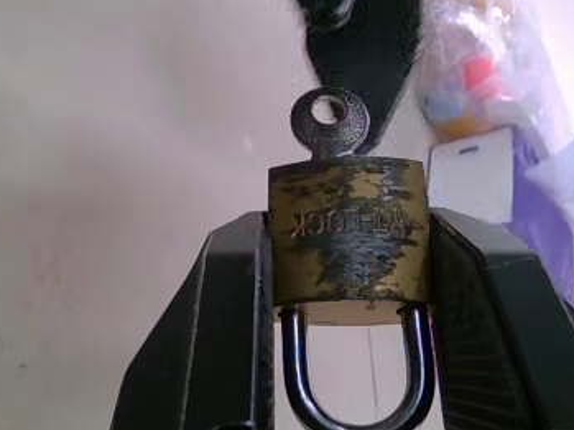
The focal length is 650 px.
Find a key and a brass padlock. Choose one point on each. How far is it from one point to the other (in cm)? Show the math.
Key: at (329, 122), depth ≈ 10.9 cm
Brass padlock: at (349, 233), depth ≈ 9.0 cm
Difference in the image plane ≈ 1.7 cm
Depth difference = 10.9 − 9.0 = 1.9 cm
Distance = √(difference in the image plane² + depth difference²) = √(1.7² + 1.9²) = 2.5 cm
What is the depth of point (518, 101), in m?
0.41
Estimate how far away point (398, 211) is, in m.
0.09
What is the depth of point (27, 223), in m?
0.17
